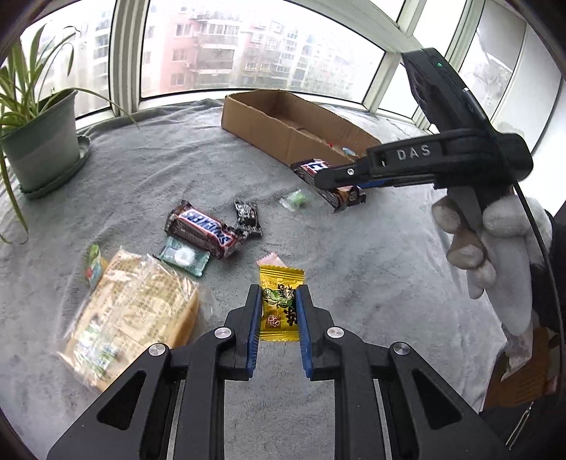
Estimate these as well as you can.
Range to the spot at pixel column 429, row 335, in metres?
0.187

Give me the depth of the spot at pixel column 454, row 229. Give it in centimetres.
12.6

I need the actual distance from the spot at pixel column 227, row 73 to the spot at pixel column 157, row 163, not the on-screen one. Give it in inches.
13.2

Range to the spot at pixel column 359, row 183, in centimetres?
15.7

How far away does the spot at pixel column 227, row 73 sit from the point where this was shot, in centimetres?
40.6

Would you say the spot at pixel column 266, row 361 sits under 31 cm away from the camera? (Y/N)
Y

